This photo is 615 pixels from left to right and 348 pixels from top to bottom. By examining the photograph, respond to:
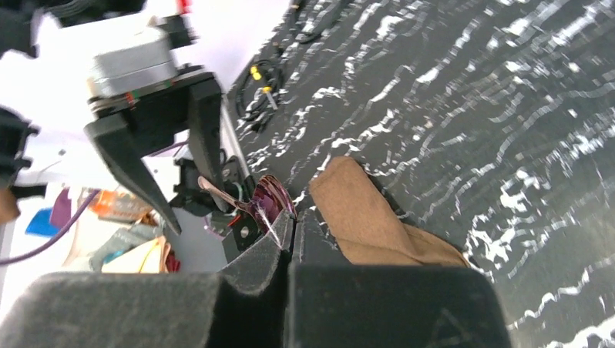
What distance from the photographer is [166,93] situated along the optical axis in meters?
0.230

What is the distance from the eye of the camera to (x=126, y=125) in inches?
9.37

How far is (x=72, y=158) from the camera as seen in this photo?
44.1 cm

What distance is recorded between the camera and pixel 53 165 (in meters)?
0.424

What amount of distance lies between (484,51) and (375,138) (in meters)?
0.170

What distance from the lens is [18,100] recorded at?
0.644 m

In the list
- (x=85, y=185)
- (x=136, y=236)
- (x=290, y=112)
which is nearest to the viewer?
(x=85, y=185)

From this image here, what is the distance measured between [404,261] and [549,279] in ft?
0.435

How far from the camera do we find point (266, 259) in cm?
8.8

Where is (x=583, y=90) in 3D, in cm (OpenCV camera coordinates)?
(26.8, -8.1, 31.6)

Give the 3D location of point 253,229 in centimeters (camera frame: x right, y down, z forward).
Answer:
(-9.8, 10.0, 60.7)

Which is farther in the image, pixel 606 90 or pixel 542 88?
pixel 542 88

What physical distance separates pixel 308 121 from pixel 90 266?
0.730m

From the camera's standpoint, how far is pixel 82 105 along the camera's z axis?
2.303ft

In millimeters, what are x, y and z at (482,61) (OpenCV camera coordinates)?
(208, -134, 391)

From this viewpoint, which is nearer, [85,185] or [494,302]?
[494,302]

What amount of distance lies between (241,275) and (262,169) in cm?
56.4

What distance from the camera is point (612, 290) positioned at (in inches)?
10.66

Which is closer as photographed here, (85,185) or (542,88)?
(542,88)

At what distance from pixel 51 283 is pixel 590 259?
1.236 ft

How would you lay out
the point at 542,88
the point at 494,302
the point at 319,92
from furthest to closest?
the point at 319,92, the point at 542,88, the point at 494,302

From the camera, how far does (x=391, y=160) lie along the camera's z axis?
44.6 centimetres

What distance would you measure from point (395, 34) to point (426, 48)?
0.206 feet
